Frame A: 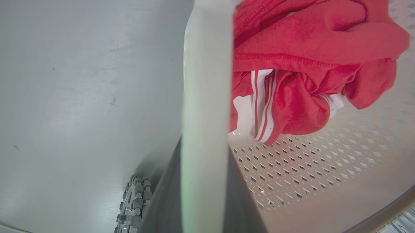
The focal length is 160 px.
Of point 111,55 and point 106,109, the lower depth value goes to point 111,55.
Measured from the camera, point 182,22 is 29.0 cm away.
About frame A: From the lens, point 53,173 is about 38.0 cm away.
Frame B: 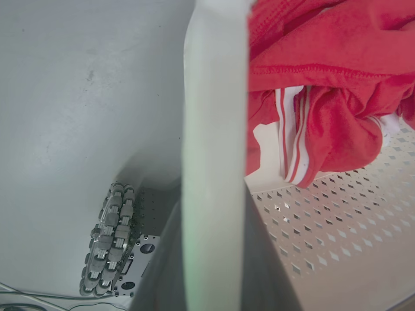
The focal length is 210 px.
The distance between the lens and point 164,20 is 35.8 cm.
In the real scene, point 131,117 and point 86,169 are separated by 14.5 cm, point to point.
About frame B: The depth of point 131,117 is 42.3 cm.
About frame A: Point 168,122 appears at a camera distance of 38.7 cm.
